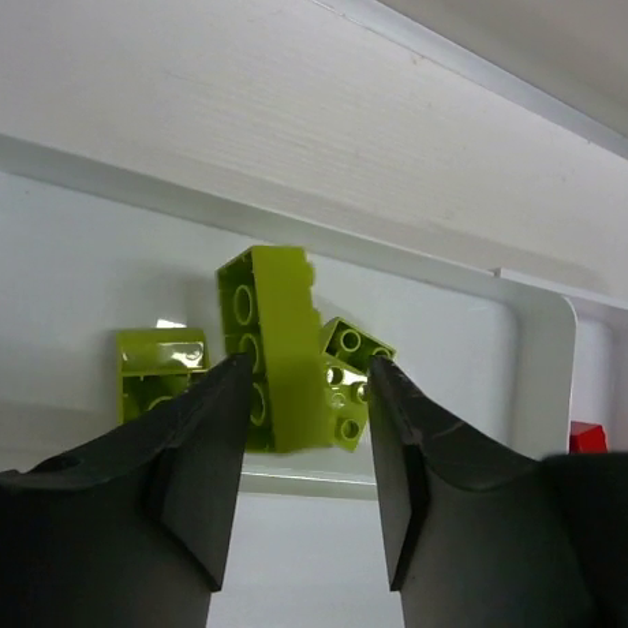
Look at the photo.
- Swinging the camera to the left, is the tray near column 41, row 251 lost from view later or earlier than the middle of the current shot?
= later
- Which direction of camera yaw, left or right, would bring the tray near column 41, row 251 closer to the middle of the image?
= left
